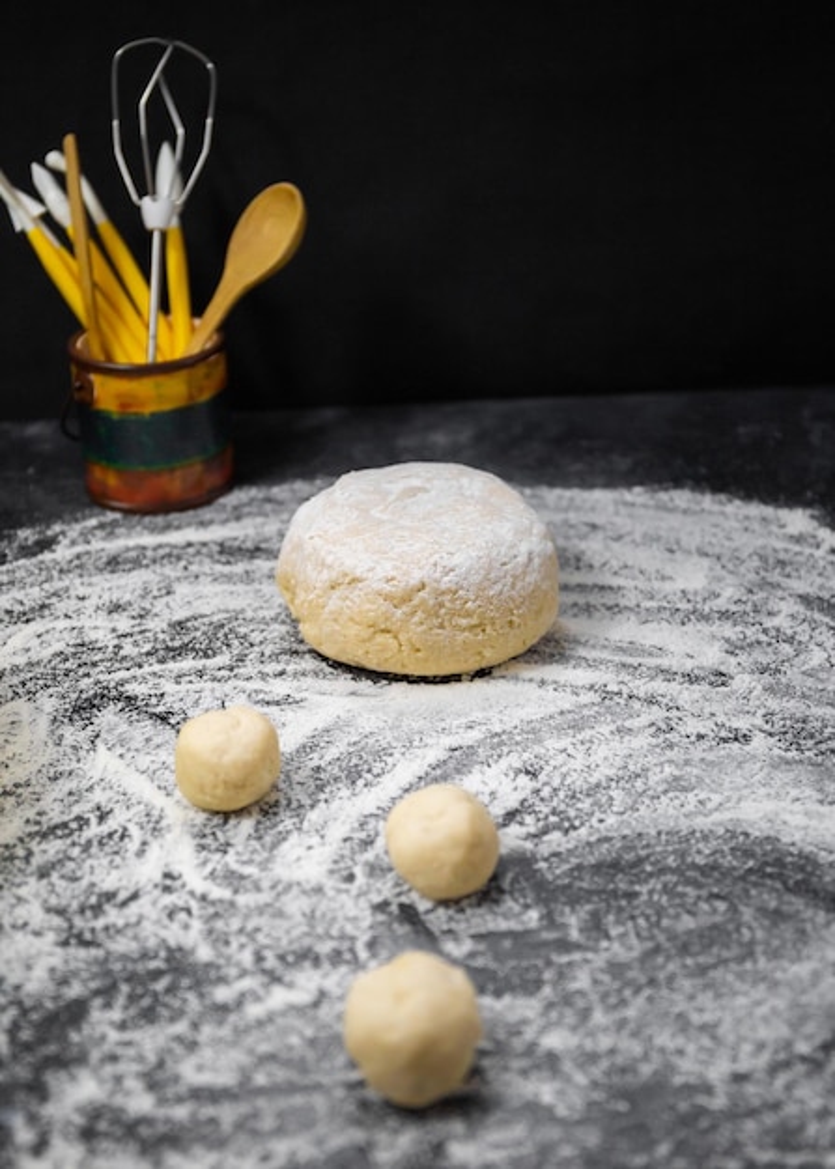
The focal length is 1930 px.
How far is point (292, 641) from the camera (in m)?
1.179
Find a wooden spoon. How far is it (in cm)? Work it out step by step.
Pixel: (254, 253)
Edge pixels: (191, 352), (296, 187)
Span in the image = √((296 − 191)² + (352 − 187)²) = 196 px
True span ≈ 12.8 cm
Depth = focal length × true span ÷ span in the image = 1930 × 12.8 ÷ 196 = 126.0 cm
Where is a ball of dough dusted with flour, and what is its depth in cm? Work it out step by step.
Pixel: (419, 568)
Edge pixels: (277, 564), (557, 576)
Span in the image = √((557 − 277)² + (576 − 564)²) = 280 px
True span ≈ 16.4 cm
Depth = focal length × true span ÷ span in the image = 1930 × 16.4 ÷ 280 = 113.0 cm
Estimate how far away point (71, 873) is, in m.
1.001
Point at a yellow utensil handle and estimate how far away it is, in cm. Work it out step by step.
Pixel: (135, 286)
Edge pixels: (103, 221), (170, 355)
Span in the image = √((170 − 103)² + (355 − 221)²) = 150 px
True span ≈ 10.1 cm
Depth = focal length × true span ÷ span in the image = 1930 × 10.1 ÷ 150 = 130.0 cm
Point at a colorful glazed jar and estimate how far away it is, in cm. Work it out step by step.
Pixel: (154, 430)
Edge pixels: (73, 337), (212, 499)
Span in the image = √((212 − 73)² + (499 − 337)²) = 213 px
True span ≈ 14.2 cm
Depth = focal length × true span ÷ span in the image = 1930 × 14.2 ÷ 213 = 128.7 cm
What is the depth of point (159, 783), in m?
1.062
